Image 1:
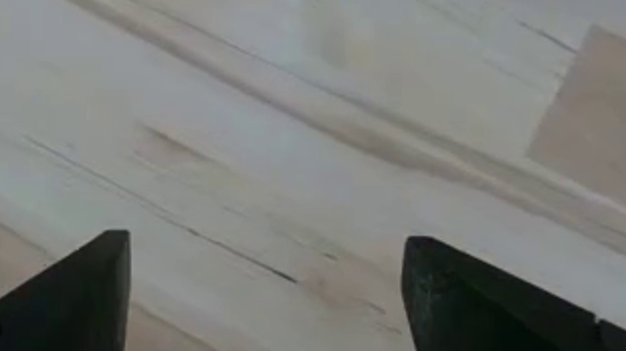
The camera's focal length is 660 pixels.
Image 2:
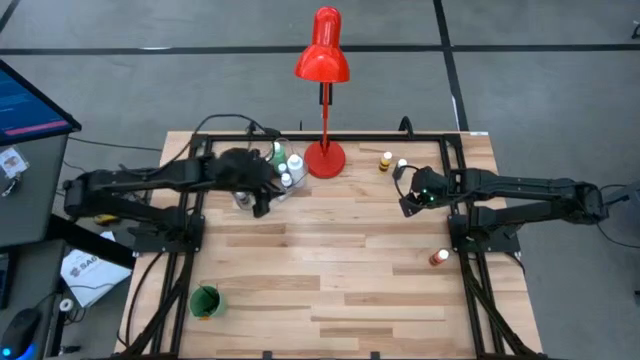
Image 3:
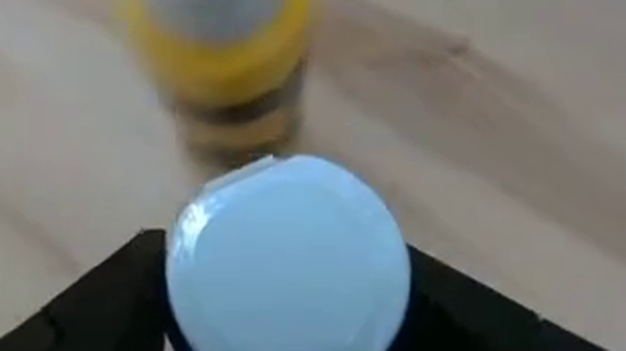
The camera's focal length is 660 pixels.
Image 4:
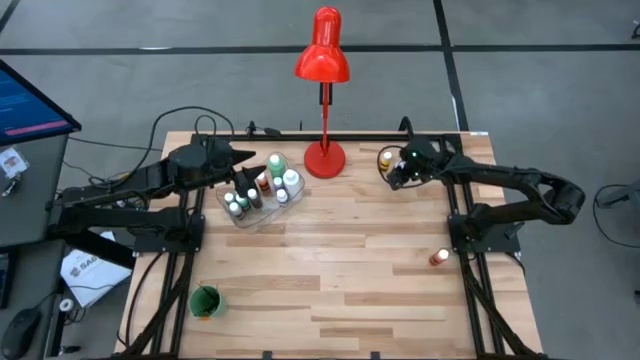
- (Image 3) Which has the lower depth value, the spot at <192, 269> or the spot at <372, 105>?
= spot at <192, 269>
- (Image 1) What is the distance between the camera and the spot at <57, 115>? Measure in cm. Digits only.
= 20.9
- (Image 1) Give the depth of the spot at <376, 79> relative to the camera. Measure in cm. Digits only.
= 20.7
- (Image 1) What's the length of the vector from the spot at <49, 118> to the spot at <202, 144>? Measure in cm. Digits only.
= 5.3
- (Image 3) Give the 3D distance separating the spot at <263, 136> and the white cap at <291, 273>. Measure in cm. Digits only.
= 7.2
